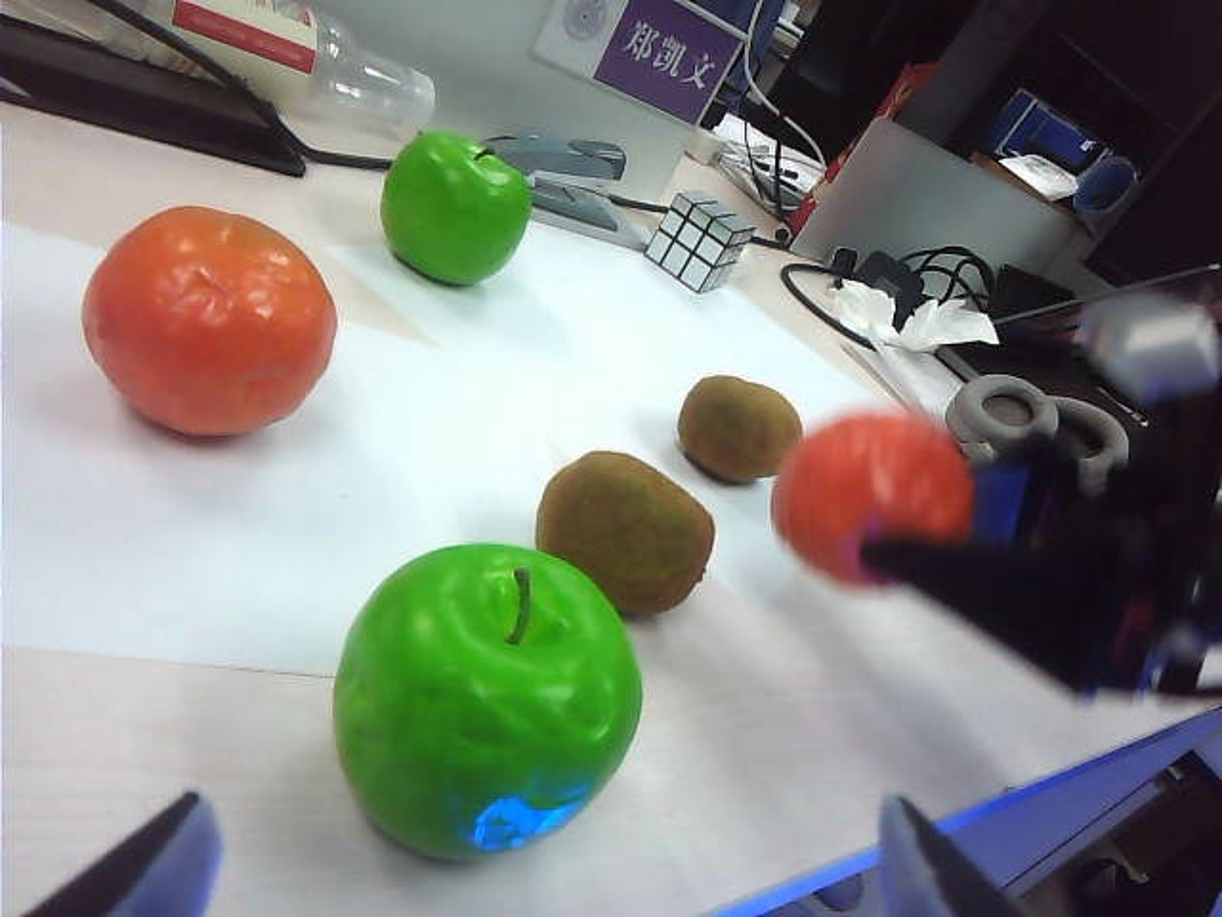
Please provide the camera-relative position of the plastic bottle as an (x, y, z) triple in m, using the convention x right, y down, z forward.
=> (-0.207, -0.253, 0.549)
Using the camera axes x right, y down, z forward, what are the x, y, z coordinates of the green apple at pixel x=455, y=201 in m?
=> (-0.091, -0.137, 0.459)
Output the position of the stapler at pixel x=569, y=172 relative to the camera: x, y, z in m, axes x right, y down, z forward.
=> (-0.044, -0.221, 0.668)
